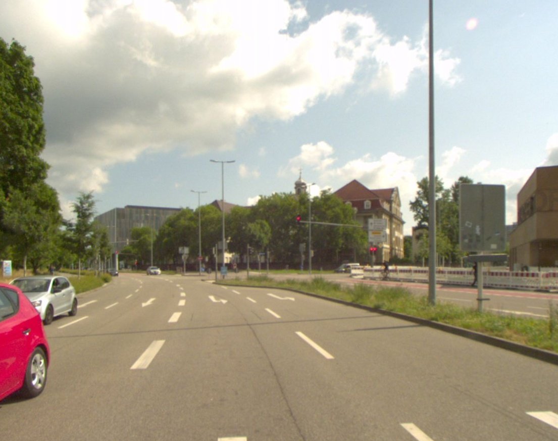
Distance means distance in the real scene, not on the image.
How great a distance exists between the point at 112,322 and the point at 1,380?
975 centimetres

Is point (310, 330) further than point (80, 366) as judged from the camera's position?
Yes

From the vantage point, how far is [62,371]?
23.6ft

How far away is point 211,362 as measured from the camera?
7598 millimetres

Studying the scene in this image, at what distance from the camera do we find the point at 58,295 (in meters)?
13.2

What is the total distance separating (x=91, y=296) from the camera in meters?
26.5

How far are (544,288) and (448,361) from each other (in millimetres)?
21750

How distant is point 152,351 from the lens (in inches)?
345

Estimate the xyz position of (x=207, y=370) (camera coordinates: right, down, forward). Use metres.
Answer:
(-1.18, 2.41, 7.10)

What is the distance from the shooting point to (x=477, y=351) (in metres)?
8.17

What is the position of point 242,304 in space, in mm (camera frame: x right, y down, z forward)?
(-1643, 3635, 19441)

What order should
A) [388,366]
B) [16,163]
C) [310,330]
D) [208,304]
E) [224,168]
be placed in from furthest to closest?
[224,168] > [16,163] > [208,304] > [310,330] > [388,366]

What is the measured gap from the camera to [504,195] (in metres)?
11.6

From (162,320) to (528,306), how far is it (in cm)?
1300

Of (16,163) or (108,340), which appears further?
(16,163)

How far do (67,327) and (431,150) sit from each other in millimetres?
11769

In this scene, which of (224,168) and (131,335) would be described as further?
(224,168)

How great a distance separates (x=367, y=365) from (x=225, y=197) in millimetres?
41284

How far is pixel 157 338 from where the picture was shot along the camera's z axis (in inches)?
412

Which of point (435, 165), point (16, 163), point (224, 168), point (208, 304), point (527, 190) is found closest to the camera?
point (435, 165)

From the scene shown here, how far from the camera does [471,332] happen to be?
373 inches

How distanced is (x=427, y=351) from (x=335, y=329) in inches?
127

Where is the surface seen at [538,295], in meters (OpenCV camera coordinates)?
(12.07, 3.63, 22.38)
